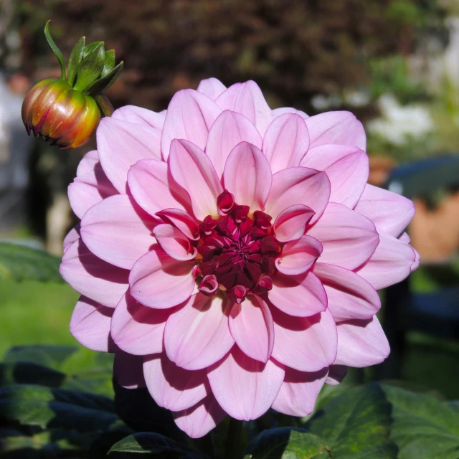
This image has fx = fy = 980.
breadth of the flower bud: 0.02 m
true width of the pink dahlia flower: 0.10 m
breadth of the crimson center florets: 0.02 m
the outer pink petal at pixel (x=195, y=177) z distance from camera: 0.27 m
